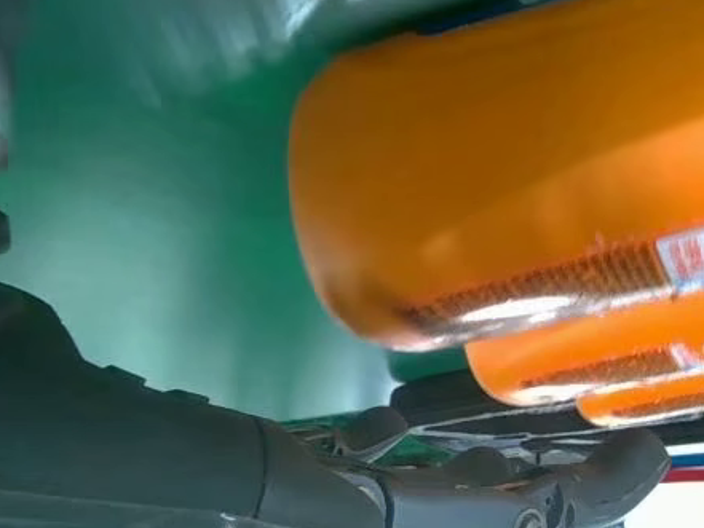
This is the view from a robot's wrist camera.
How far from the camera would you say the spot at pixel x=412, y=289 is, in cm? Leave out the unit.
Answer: 15.8
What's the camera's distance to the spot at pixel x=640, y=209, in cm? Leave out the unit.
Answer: 13.1
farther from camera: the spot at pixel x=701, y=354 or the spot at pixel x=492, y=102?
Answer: spot at pixel x=701, y=354
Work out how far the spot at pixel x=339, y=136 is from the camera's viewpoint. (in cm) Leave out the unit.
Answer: 16.3
